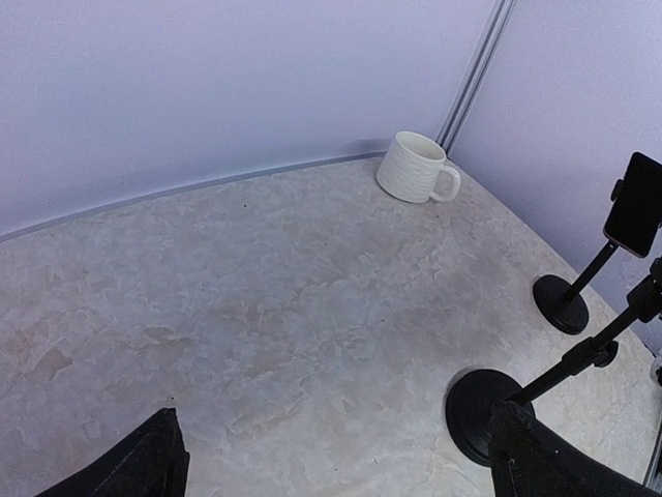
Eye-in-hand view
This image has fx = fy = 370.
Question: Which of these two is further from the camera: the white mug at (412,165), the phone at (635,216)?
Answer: white mug

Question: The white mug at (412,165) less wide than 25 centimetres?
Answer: Yep

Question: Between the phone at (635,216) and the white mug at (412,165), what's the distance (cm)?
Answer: 33.6

